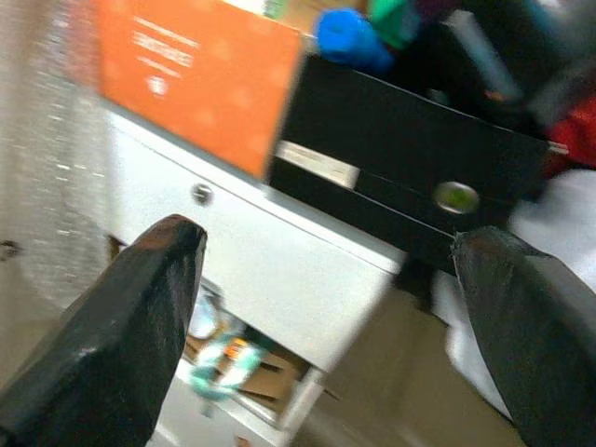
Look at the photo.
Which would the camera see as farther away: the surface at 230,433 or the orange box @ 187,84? The surface at 230,433.
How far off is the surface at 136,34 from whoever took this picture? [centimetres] 37 cm.
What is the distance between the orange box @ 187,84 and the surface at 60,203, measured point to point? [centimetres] 21 cm.
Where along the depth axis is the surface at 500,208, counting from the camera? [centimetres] 28 cm.
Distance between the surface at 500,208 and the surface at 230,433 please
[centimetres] 46 cm.
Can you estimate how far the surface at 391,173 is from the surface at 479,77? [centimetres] 9 cm.
